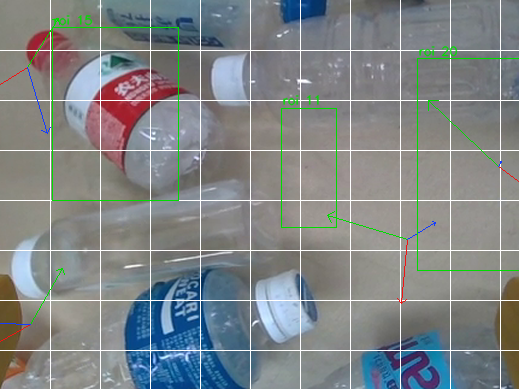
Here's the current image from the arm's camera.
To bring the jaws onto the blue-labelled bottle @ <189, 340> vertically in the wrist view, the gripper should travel 11.7 cm down.
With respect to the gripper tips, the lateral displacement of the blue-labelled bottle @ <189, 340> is 3.2 cm left.
